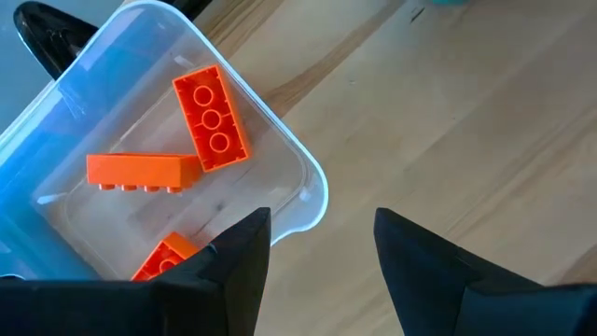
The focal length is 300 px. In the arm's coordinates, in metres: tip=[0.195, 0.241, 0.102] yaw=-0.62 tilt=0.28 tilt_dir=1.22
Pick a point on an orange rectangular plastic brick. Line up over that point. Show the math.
Orange rectangular plastic brick: at (212, 118)
Spot straight below the gripper: (327, 204)
Offset right in the picture: about -0.077 m
Offset up in the picture: about 0.047 m
Picture right, in the arm's axes = (cos(yaw), sin(yaw)) = (cos(-0.62), sin(-0.62)) = (0.814, -0.581)
Picture up, in the arm's axes = (-sin(yaw), cos(yaw)) = (0.581, 0.814)
Move = offset right * picture right + offset up * picture up = -0.077 * (0.814, -0.581) + 0.047 * (0.581, 0.814) = (-0.035, 0.083) m
Target = tip + move = (0.195, 0.241) + (-0.035, 0.083) = (0.160, 0.324) m
Length of the move = sqrt((-0.035)^2 + 0.083^2) = 0.090 m
Lined up to begin with (within 0.02 m)? 0.090 >= 0.02, so no
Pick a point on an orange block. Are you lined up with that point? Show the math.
Orange block: at (129, 171)
Spot straight below the gripper: (327, 204)
Offset right in the picture: about -0.128 m
Offset up in the picture: about 0.013 m
Picture right, in the arm's axes = (cos(yaw), sin(yaw)) = (cos(-0.62), sin(-0.62)) = (0.814, -0.581)
Picture up, in the arm's axes = (-sin(yaw), cos(yaw)) = (0.581, 0.814)
Move = offset right * picture right + offset up * picture up = -0.128 * (0.814, -0.581) + 0.013 * (0.581, 0.814) = (-0.097, 0.085) m
Target = tip + move = (0.195, 0.241) + (-0.097, 0.085) = (0.098, 0.326) m
Length of the move = sqrt((-0.097)^2 + 0.085^2) = 0.129 m
Lined up (within 0.02 m)? 0.129 >= 0.02, so no
